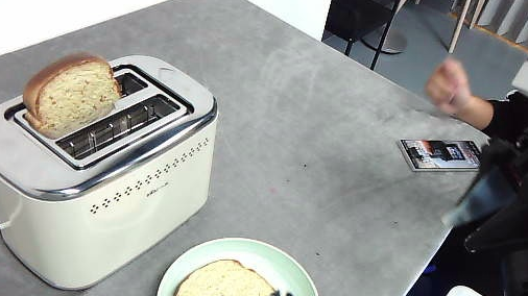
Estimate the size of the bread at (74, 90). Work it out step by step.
True size ≈ 9.9 cm
Edges: (25, 115), (111, 73)
Size in the image = √((111 − 25)² + (115 − 73)²) = 96 px
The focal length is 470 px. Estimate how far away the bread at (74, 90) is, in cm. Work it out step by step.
Depth = focal length × true size ÷ size in the image = 470 × 9.9 ÷ 96 = 48.5 cm
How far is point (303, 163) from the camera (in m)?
0.804
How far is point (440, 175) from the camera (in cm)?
85.1
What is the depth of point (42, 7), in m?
0.854
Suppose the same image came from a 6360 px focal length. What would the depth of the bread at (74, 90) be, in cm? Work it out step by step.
Depth = focal length × true size ÷ size in the image = 6360 × 9.9 ÷ 96 = 655.9 cm
